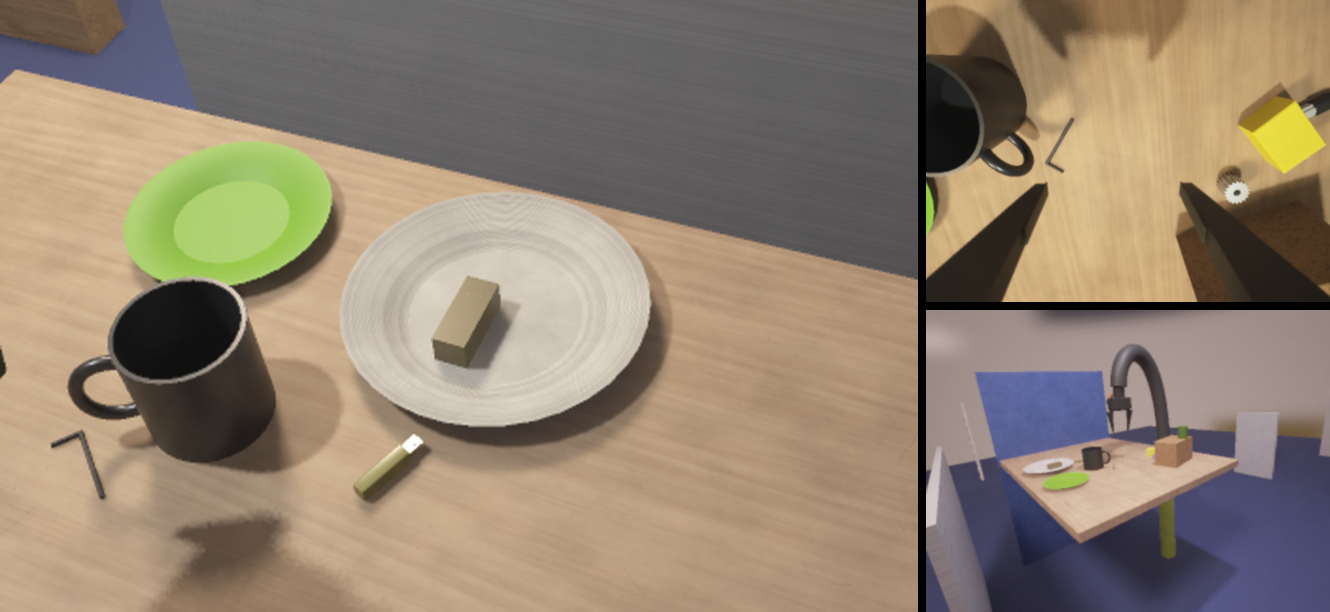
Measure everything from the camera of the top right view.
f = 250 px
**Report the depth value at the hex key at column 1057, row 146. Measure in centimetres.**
26

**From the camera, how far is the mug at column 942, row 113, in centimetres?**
24

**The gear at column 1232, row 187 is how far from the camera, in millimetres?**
263

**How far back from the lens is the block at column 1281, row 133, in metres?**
0.24

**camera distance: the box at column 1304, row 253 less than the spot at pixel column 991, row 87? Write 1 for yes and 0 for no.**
0

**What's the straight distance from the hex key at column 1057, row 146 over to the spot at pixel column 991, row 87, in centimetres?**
9

